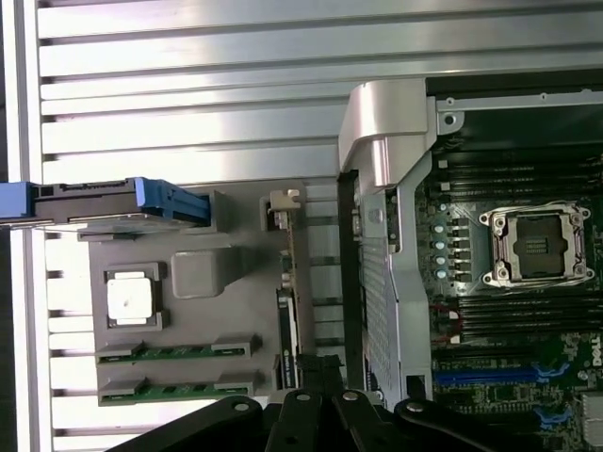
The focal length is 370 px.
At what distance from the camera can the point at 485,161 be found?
0.34m

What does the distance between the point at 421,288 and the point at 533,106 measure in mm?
115

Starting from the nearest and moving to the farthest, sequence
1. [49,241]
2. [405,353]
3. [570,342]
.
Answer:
[405,353] < [570,342] < [49,241]

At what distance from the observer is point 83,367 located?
0.37 m

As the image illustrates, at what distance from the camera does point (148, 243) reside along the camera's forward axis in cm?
36.3

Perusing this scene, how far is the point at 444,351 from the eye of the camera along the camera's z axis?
34.0cm

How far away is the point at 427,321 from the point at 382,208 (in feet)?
0.22

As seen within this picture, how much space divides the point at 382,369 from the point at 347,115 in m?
0.17

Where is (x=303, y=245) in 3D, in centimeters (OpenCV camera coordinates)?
(0.3, 1.5, 36.5)

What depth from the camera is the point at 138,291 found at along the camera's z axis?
349 mm

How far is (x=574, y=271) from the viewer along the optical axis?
1.092 feet

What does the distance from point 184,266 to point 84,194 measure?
72 mm

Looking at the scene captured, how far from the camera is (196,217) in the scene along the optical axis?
0.30m

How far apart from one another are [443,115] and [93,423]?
16.51 inches

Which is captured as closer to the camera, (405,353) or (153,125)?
(405,353)

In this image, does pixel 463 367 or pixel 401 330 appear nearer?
pixel 401 330

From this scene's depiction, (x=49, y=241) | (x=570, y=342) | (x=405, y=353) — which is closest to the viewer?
(x=405, y=353)

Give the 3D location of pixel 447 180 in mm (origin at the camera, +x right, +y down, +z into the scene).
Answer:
(131, -45, 331)

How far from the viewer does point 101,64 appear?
0.38m

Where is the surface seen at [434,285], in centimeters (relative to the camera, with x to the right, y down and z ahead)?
(12.4, 5.1, 34.3)

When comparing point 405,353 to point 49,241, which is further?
point 49,241

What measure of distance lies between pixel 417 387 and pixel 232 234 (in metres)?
0.23

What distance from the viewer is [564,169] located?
339 mm
